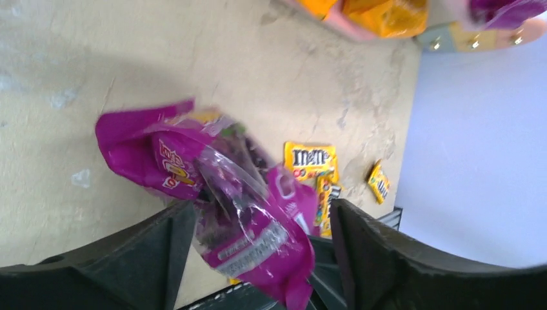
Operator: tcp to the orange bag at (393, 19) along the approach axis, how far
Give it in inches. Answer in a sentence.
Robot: Looking down the gripper's axis, the fingertips are behind the orange bag at (393, 19) by 13.8 in.
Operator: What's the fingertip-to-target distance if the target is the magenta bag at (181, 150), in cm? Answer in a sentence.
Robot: Right now, the magenta bag at (181, 150) is 6.0 cm from the gripper tips.
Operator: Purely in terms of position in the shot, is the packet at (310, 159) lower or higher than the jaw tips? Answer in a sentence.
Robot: In the shot, the packet at (310, 159) appears higher than the jaw tips.
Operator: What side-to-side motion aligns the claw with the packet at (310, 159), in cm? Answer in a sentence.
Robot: The left-right offset of the packet at (310, 159) with respect to the end effector is 6.1 cm right.
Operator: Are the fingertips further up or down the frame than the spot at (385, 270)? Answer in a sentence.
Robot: The fingertips are further up in the frame.
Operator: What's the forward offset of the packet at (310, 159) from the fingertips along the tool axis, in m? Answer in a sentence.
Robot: Ignoring sideways offset, the packet at (310, 159) is ahead of the fingertips along the gripper's axis by 0.216 m.
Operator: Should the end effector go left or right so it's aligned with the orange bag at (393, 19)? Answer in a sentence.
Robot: Relative to the gripper, the orange bag at (393, 19) is on the right.
